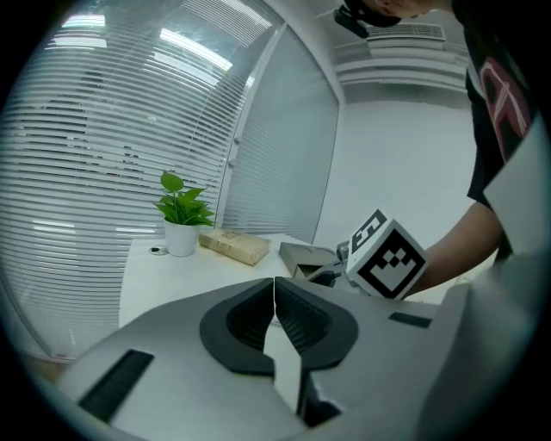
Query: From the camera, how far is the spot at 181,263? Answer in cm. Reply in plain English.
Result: In this image, the depth of the spot at 181,263 is roughly 28.1cm.
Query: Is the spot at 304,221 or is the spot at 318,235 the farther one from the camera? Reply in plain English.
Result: Between the spot at 304,221 and the spot at 318,235, the greater distance from the camera belongs to the spot at 318,235.
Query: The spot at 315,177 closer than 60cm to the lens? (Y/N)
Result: N
